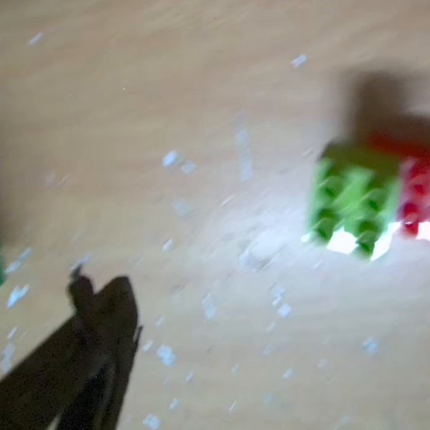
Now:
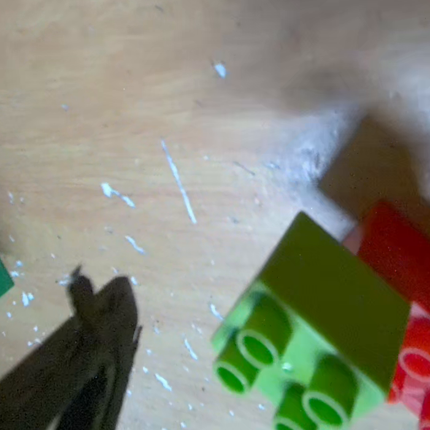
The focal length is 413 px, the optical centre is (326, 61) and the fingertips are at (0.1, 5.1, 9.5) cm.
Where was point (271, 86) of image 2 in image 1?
[336, 70]
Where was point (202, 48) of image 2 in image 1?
[290, 46]
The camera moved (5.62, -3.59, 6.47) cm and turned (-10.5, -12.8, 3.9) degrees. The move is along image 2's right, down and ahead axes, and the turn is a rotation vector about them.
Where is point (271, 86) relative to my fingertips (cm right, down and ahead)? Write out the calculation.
In image 1: (336, 70)
Lens distortion: small
Without the rotation = (336, 70) rotated by (10.5, 12.8, -3.9) degrees = (429, -11)
Disparity in x = 429 - 271 = 158 px
Pixels from centre = 429 - 326 = 103 px
Depth = (focal length * move right - pixels from centre * move ahead) / disparity = (413 * 5.62 - 103 * 6.47) / 158 = (2321.06 - 666.41) / 158 = 1654.65 / 158 = 10.5 cm
Right of the camera = (x - centre x) * depth / focal length = (271 - 326) * 10.5 / 413 = -1.4 cm
Down from the camera = (y - centre y) * depth / focal length = (86 - 61) * 10.5 / 413 = 0.6 cm
Offset = (right, down, depth) - fingertips = (-1.4, 0.6, 10.5) - (0.1, 5.1, 9.5) = (-1.5, -4.5, 1.0) cm
Would closing now pinch that exact spot? no
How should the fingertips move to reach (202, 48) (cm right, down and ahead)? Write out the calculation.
In image 1: (290, 46)
Lens distortion: small
Without the rotation = (290, 46) rotated by (10.5, 12.8, -3.9) degrees = (380, -32)
Disparity in x = 380 - 202 = 178 px
Pixels from centre = 380 - 326 = 54 px
Depth = (focal length * move right - pixels from centre * move ahead) / disparity = (413 * 5.62 - 54 * 6.47) / 178 = (2321.06 - 349.38) / 178 = 1971.68 / 178 = 11.1 cm
Right of the camera = (x - centre x) * depth / focal length = (202 - 326) * 11.1 / 413 = -3.3 cm
Down from the camera = (y - centre y) * depth / focal length = (48 - 61) * 11.1 / 413 = -0.3 cm
Offset = (right, down, depth) - fingertips = (-3.3, -0.3, 11.1) - (0.1, 5.1, 9.5) = (-3.4, -5.4, 1.6) cm
Would closing now pinch that exact spot? no
